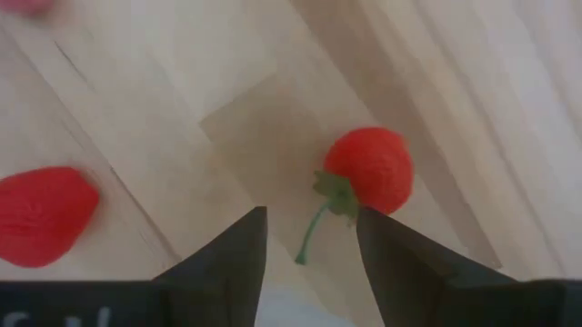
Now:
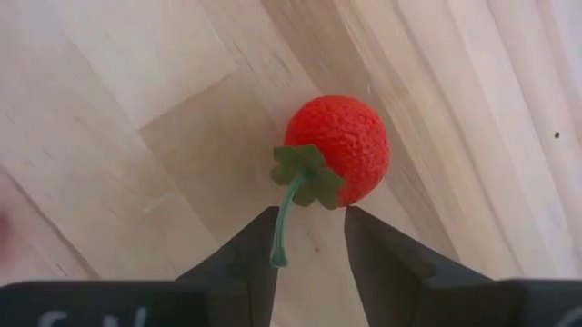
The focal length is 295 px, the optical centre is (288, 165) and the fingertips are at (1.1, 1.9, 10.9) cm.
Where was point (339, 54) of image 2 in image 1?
[368, 52]
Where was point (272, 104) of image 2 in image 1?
[310, 102]
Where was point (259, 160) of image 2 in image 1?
[300, 151]
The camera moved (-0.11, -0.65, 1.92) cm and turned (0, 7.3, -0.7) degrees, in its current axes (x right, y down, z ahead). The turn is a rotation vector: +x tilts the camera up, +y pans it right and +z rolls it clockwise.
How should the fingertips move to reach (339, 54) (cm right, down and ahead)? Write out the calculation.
Match in image 1: (368, 52)
Lens distortion: small, but the parallax is too slight for a reliable depth
Depth by eye ≈ 12.1 cm
Right of the camera = (x − centre x) × depth ÷ focal length = (339 − 288) × 12.1 ÷ 295 = 2.1 cm
Down from the camera = (y − centre y) × depth ÷ focal length = (54 − 165) × 12.1 ÷ 295 = -4.6 cm
Offset = (right, down, depth) − fingertips = (2.1, -4.6, 12.1) − (1.1, 1.9, 10.9) = (1.0, -6.5, 1.2) cm
Would the fingertips close on that exact spot? no
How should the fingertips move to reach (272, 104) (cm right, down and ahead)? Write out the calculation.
Match in image 1: (310, 102)
Lens distortion: small
Without the rotation = (310, 102) rotated by (0, -7.3, 0.7) degrees = (273, 102)
Disparity in y = 102 − 104 = -2 px, too small to triangulate
Depth by eye ≈ 11.9 cm
Right of the camera = (x − centre x) × depth ÷ focal length = (272 − 288) × 11.9 ÷ 295 = -0.6 cm
Down from the camera = (y − centre y) × depth ÷ focal length = (104 − 165) × 11.9 ÷ 295 = -2.5 cm
Offset = (right, down, depth) − fingertips = (-0.6, -2.5, 11.9) − (1.1, 1.9, 10.9) = (-1.7, -4.4, 1.0) cm
Would the fingertips close on that exact spot? no
